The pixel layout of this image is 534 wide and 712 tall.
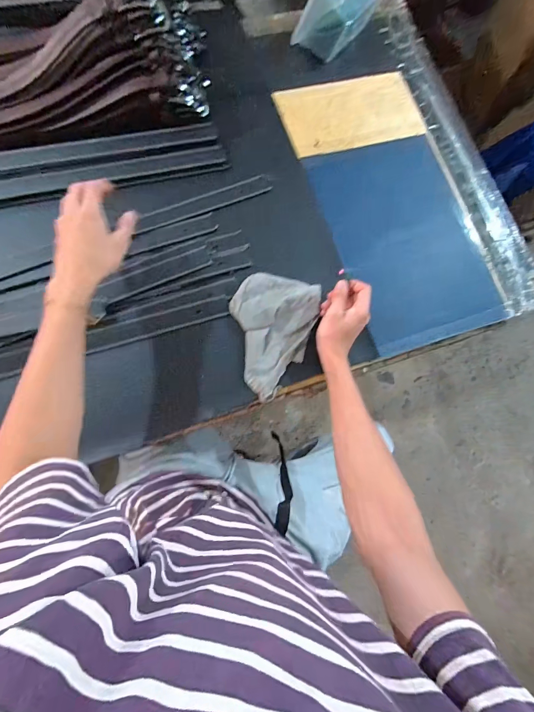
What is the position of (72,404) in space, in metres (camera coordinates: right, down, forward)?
(-0.216, 0.054, 0.360)

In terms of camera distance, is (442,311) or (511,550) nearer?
(442,311)

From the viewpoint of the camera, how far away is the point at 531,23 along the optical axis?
1.17 meters

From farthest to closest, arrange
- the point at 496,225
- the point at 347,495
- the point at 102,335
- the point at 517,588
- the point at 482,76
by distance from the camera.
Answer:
1. the point at 482,76
2. the point at 517,588
3. the point at 496,225
4. the point at 102,335
5. the point at 347,495

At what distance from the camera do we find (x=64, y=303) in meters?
0.35

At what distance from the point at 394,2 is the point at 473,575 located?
176.2 cm

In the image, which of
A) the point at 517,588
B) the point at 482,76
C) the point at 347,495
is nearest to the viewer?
the point at 347,495

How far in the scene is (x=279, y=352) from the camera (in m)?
0.53

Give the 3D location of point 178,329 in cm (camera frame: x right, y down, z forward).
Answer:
(-14.3, -4.2, 52.3)

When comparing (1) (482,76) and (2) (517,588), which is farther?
(1) (482,76)

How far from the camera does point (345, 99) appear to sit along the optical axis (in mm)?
666

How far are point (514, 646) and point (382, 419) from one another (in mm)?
920

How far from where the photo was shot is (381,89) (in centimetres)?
66.9

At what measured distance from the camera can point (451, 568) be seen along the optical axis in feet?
4.07

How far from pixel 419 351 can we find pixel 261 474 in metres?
0.38

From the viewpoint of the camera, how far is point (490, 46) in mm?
1365

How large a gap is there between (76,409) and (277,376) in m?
0.28

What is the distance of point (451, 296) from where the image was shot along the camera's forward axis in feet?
2.00

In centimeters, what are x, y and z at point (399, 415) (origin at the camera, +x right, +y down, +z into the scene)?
(54.6, 24.6, 133.6)

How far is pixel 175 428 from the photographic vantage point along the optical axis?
506 millimetres

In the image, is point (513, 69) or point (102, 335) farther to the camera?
point (513, 69)

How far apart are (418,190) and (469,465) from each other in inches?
48.70

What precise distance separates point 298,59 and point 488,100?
1290mm
